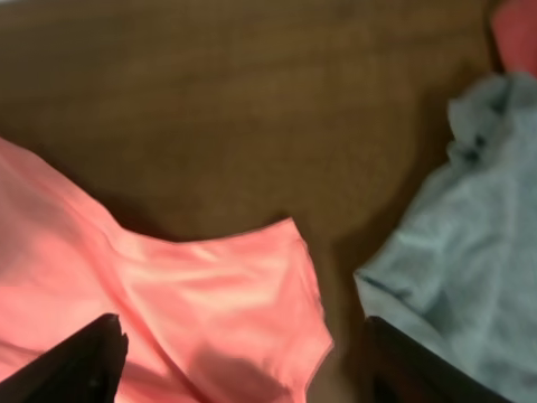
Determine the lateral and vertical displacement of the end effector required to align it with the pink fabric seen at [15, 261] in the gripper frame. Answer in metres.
It's 0.181 metres left and 0.093 metres down in the gripper's frame.
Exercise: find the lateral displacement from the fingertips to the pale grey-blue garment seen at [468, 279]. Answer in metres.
That's 0.129 metres right.
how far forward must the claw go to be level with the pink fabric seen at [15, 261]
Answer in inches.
About 6.7 inches.
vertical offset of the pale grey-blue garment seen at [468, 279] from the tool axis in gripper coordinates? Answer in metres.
It's 0.054 metres down in the gripper's frame.
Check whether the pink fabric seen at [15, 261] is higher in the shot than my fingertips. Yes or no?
Yes.
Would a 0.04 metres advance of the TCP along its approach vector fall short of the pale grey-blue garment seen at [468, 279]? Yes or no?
Yes
